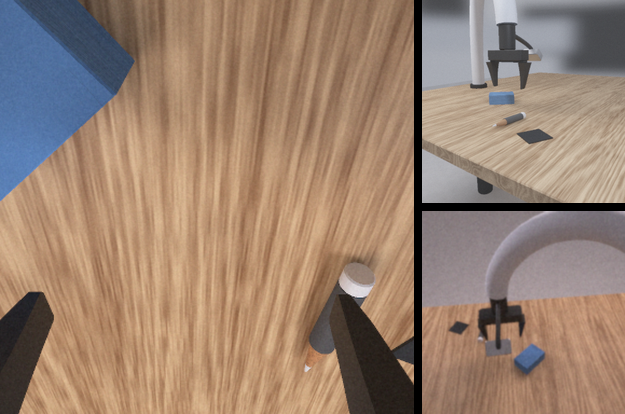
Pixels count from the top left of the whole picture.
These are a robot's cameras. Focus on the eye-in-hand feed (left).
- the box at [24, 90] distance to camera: 13.1 cm.
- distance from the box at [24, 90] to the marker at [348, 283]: 18.4 cm.
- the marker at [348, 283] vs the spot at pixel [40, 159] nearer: The spot at pixel [40, 159].
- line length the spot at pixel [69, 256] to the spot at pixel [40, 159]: 9.9 cm.
